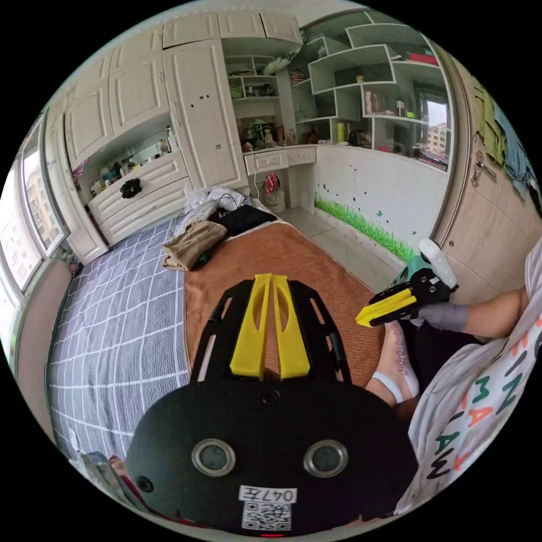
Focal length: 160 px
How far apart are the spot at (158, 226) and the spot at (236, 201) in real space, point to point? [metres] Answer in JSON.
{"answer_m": 1.538}

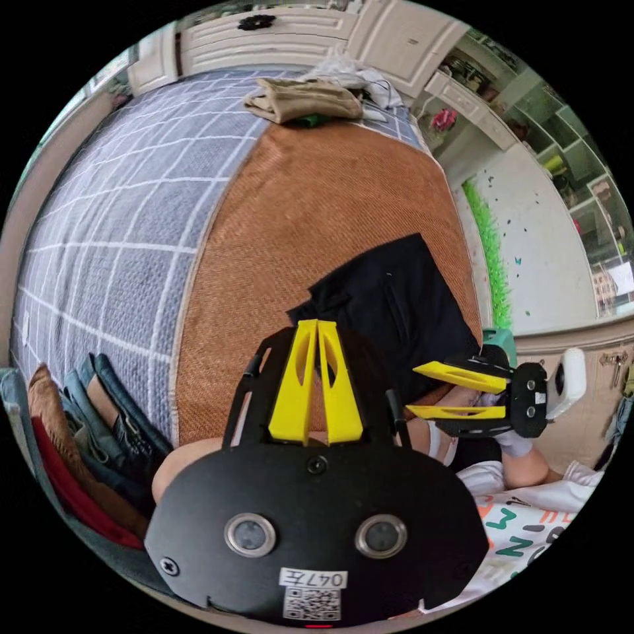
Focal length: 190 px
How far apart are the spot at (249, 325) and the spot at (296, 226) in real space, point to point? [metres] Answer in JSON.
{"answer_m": 0.400}

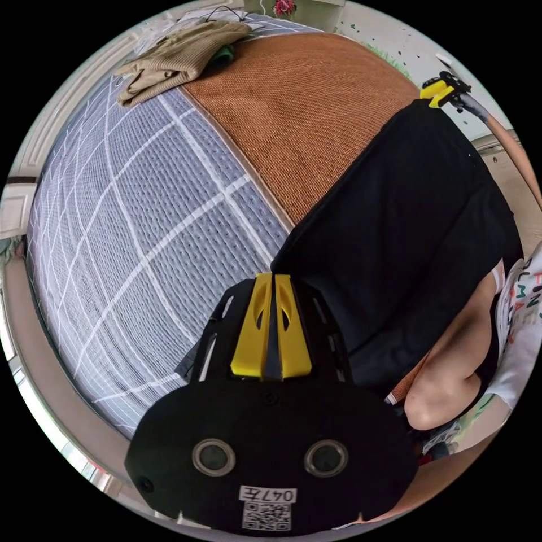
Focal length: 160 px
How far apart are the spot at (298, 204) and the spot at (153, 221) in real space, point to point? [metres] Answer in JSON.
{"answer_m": 0.439}

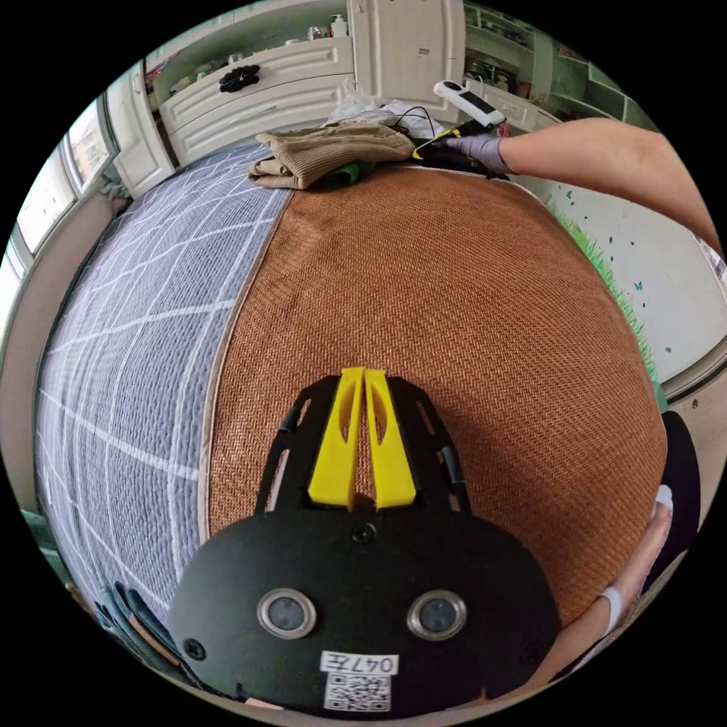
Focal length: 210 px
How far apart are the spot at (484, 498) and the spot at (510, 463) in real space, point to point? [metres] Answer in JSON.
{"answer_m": 0.074}

